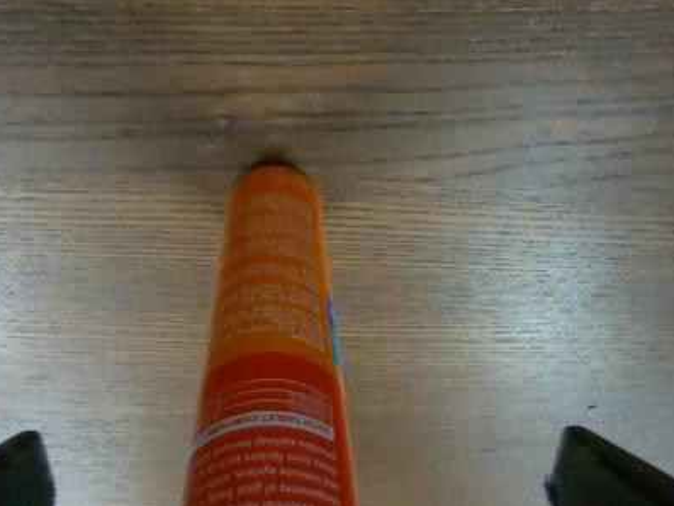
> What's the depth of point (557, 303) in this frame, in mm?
Looking through the camera, point (557, 303) is about 191 millimeters away.
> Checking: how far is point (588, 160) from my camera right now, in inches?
Point (588, 160) is at a depth of 6.3 inches.
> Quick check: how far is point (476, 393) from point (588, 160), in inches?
From point (476, 393) to point (588, 160) it is 3.8 inches.
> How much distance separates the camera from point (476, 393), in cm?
The distance between the lens and point (476, 393) is 21.4 centimeters.
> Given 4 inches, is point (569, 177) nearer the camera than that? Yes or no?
No
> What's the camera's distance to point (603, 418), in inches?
Looking through the camera, point (603, 418) is about 9.0 inches away.
